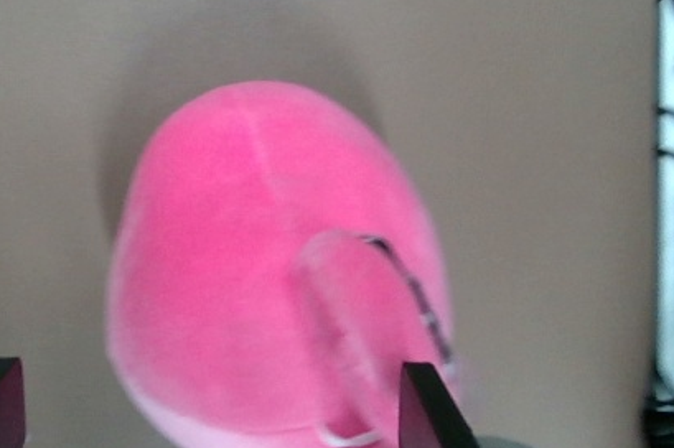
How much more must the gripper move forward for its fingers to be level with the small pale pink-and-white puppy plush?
approx. 37 mm
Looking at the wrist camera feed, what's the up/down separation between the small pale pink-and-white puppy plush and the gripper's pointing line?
up 10 mm
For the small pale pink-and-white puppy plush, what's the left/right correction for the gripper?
right 14 mm
